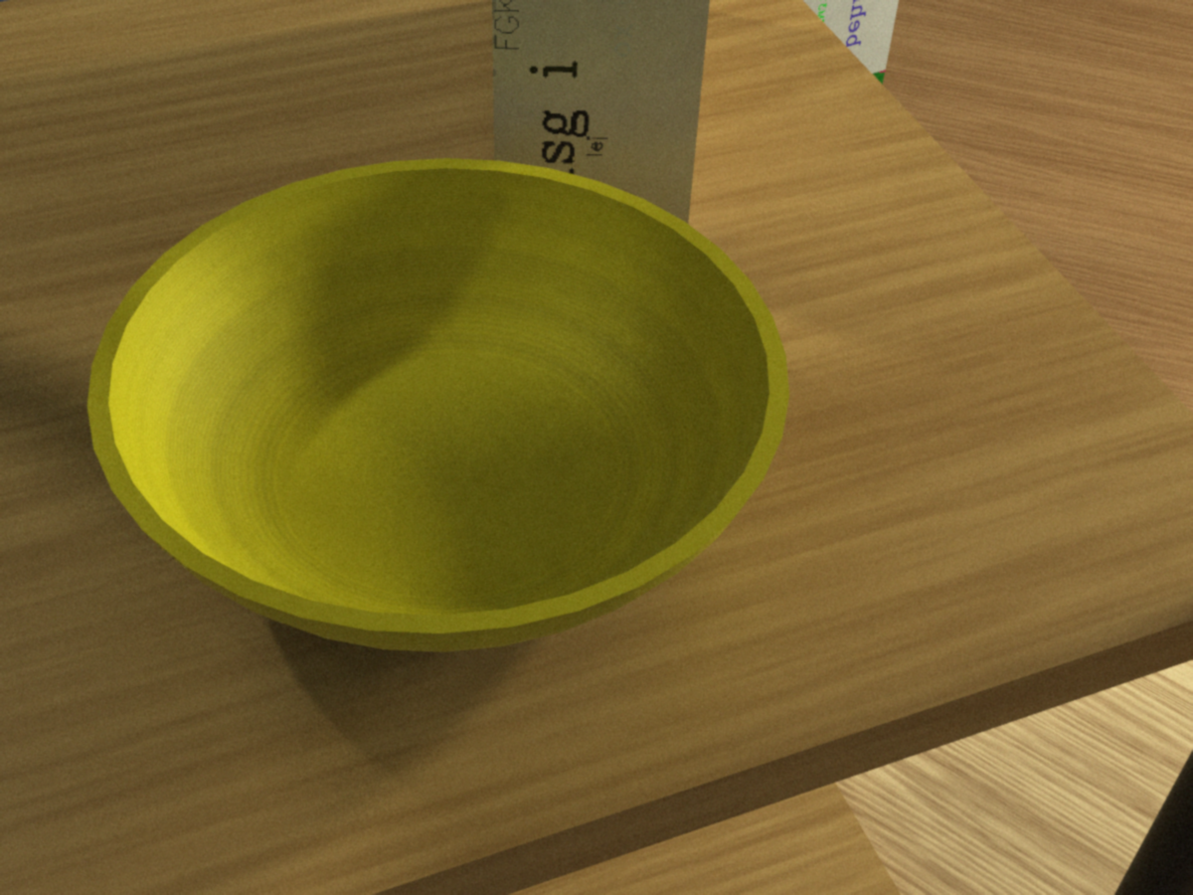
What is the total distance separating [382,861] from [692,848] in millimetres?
259

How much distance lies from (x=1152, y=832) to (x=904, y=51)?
0.561m

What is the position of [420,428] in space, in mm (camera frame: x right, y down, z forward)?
(-29, -3, 259)

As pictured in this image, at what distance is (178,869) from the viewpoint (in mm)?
206

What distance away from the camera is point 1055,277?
30.0 cm

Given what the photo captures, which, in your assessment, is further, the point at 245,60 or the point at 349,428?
the point at 245,60

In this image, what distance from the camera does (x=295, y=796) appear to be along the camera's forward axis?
0.214m

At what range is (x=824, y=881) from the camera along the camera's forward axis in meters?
0.447

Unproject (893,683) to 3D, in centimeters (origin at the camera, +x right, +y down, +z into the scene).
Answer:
(4.4, 3.5, 23.1)

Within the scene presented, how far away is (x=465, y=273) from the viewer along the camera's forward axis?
0.905 ft

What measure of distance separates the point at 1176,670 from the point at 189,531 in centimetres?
39.3

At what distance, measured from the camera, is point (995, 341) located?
0.939 ft

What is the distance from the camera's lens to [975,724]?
23.8 centimetres

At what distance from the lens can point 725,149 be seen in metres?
0.326

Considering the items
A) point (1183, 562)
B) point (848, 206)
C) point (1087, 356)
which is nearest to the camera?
point (1183, 562)

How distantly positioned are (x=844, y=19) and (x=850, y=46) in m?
0.013

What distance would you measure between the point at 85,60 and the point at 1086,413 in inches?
8.76

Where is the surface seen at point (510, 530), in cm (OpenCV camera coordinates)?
(-1.3, 1.3, 24.4)

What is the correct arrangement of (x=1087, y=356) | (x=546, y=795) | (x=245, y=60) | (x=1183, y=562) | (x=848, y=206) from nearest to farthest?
1. (x=546, y=795)
2. (x=1183, y=562)
3. (x=1087, y=356)
4. (x=848, y=206)
5. (x=245, y=60)

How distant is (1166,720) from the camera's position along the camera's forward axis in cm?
50.6

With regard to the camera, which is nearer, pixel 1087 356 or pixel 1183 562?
pixel 1183 562

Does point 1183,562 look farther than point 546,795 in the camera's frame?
Yes
